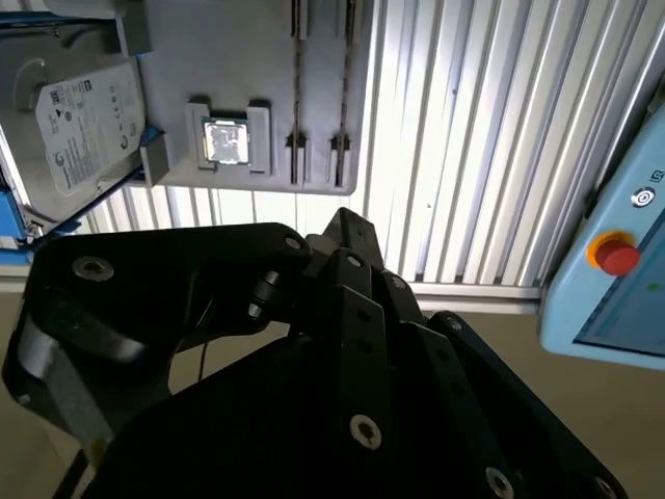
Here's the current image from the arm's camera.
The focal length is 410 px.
(1) Depth to the spot at 396,235, please. No need to be exact.
Solution: 387 mm
(2) distance from the spot at 319,23 to the spot at 405,226? No need to be exact.
Solution: 184 mm
(3) Tell me if the spot at 528,172 is nearer to the camera than 510 mm.
Solution: yes
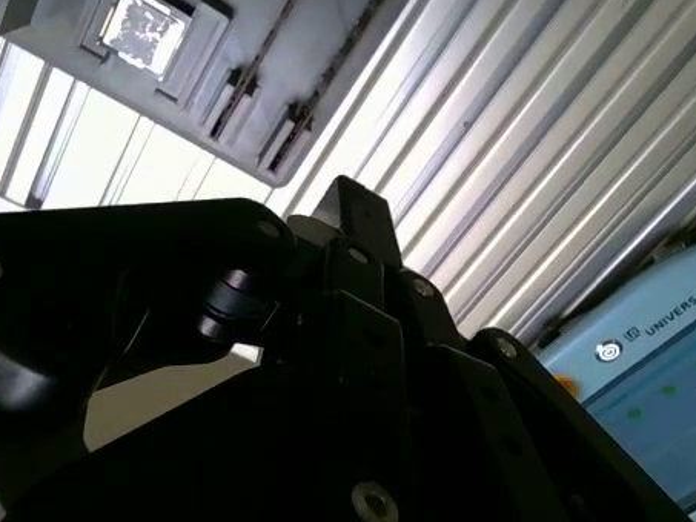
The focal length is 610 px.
(4) Depth to the spot at 475,137, please. No need to be exact.
Solution: 353 mm
(5) distance from the spot at 334,97 to the spot at 667,260? No need to be exact.
Solution: 220 mm
(6) Tell me if the spot at 292,237 is nearer to the camera than 200 mm.
Solution: yes
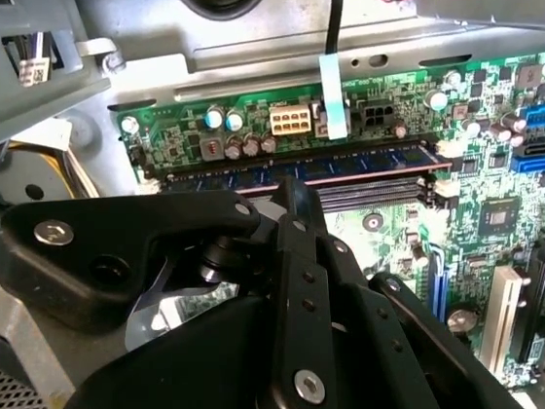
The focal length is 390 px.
(7) Depth to the spot at 10,396, please. No need to be exact.
Solution: 161 mm
(8) distance from the spot at 195,92 to the spot at 10,396? No need to be exact.
Solution: 158 mm
(9) Tell me if the spot at 492,62 is nearer to the camera than 280 mm.
Solution: yes
